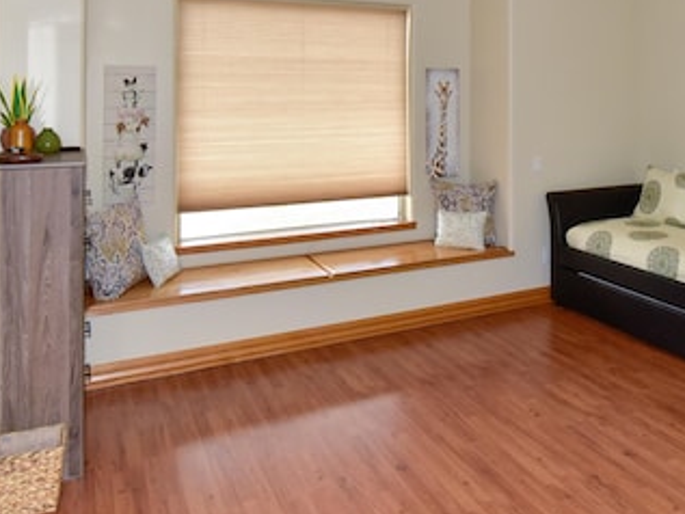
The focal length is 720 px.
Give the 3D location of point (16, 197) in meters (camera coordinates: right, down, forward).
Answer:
(-1.25, -0.24, 3.05)

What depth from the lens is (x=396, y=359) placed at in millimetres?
4388

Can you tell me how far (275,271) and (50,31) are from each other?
6.00 ft

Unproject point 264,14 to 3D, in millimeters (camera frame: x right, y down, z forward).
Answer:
(-494, -1598, 4760)

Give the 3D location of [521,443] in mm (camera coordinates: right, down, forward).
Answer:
(817, 844, 3224)

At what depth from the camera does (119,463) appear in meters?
3.35

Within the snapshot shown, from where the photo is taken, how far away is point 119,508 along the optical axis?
2.98 metres

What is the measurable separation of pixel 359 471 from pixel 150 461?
3.02 feet

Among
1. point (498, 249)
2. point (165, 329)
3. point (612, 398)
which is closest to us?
point (612, 398)

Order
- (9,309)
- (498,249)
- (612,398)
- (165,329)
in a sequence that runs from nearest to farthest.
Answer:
(9,309)
(612,398)
(165,329)
(498,249)

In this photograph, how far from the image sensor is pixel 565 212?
5.06 m

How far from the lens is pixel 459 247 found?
203 inches

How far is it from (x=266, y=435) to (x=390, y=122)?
2569 millimetres

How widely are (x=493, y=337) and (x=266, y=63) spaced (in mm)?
2342

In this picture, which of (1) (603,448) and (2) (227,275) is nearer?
(1) (603,448)

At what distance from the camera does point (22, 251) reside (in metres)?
3.07

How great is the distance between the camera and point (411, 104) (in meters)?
5.22

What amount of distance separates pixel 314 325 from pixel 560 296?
184 centimetres

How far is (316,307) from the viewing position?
4.65 metres

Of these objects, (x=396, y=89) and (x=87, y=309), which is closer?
(x=87, y=309)

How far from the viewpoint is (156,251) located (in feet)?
14.5

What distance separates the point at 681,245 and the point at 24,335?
11.4 feet

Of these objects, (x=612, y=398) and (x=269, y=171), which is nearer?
(x=612, y=398)
